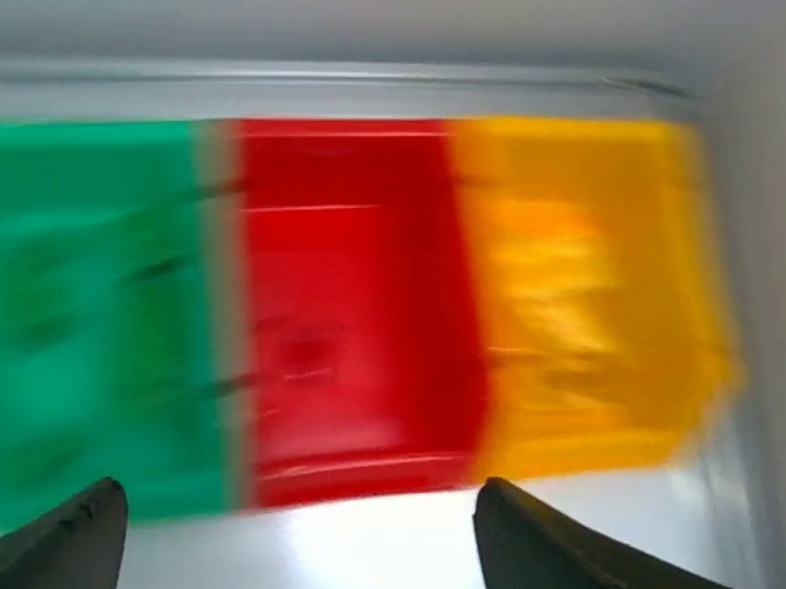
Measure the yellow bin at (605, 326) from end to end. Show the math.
True size ≈ 17.7 cm
Edges: (587, 122), (609, 467)
Apparent size = √((609 - 587)² + (467 - 122)²) = 346 px
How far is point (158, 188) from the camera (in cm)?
33.2
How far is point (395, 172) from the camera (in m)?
0.34
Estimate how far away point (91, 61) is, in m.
0.39
